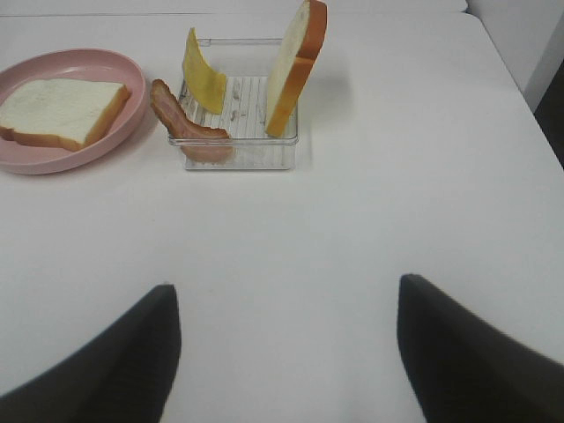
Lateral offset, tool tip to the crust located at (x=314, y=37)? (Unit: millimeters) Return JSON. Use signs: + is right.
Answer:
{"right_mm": 35}
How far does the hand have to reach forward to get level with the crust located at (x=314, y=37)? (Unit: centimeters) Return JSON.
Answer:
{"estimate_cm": 31.9}
